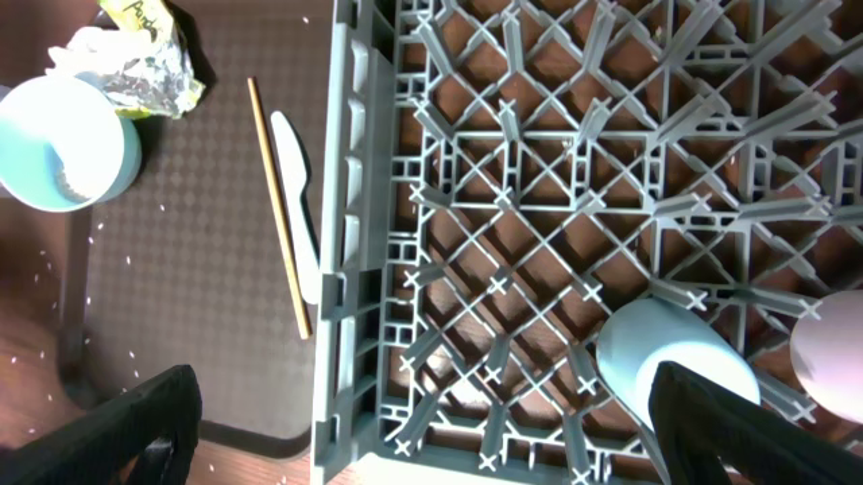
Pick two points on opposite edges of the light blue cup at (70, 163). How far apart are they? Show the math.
Actual size ≈ 12.2 cm
Edge pixels: (70, 77), (70, 210)
Apparent size = 210 − 77 = 133 px
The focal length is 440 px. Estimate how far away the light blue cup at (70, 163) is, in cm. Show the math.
Distance from the camera = focal length × actual size / apparent size = 440 × 12.2 / 133 = 40.4 cm
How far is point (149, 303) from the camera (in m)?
0.425
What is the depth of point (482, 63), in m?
0.346
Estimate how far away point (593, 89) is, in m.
0.327
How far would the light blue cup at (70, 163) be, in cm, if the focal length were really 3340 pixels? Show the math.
Distance from the camera = focal length × actual size / apparent size = 3340 × 12.2 / 133 = 306.4 cm
